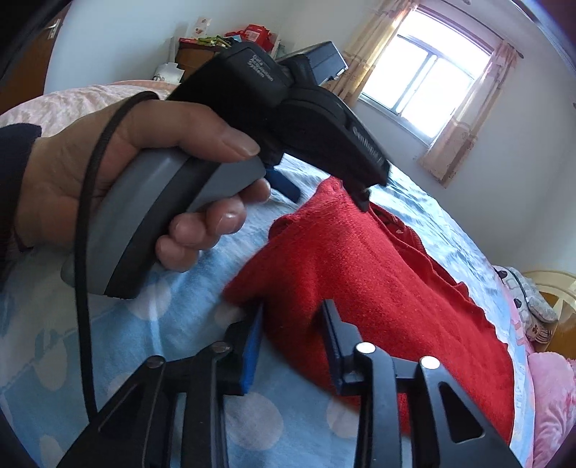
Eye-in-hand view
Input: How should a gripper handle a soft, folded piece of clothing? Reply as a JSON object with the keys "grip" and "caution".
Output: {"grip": "pinch a thick fold of the fabric gently", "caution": "lift slowly so it does not unfold or snag"}
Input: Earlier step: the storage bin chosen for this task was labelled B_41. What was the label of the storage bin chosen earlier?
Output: B_41
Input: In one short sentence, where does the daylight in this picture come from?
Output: Daylight comes in through a bright window at the upper right.
Input: If I'm looking through this camera, how far away is the red garment at (378, 288) (mm)? Format: JSON
Output: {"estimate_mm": 151}
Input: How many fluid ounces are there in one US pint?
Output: 16 fluid ounces
Input: camera to the sheet at (144, 324) distance pls
Measure in mm. Format: JSON
Output: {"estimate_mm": 86}
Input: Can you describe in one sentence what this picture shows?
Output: A hand holds a black and grey tool above a red folded cloth item lying on a blue patterned bed, with black gripper fingers in the foreground and a curtained window behind.
